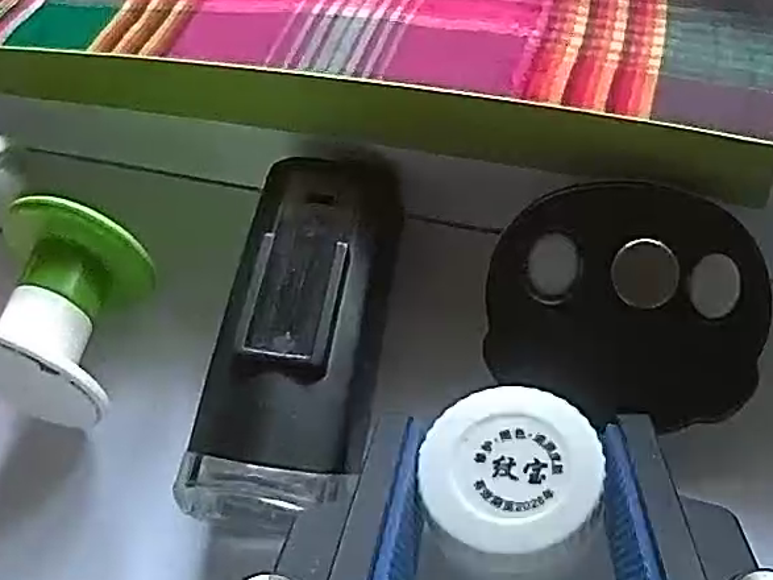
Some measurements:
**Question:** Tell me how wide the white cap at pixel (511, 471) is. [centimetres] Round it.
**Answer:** roughly 3 centimetres

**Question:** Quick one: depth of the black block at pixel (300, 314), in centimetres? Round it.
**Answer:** roughly 12 centimetres

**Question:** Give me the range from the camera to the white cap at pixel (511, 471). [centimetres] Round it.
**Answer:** roughly 11 centimetres

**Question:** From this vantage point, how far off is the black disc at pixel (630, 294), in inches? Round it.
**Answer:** roughly 5 inches

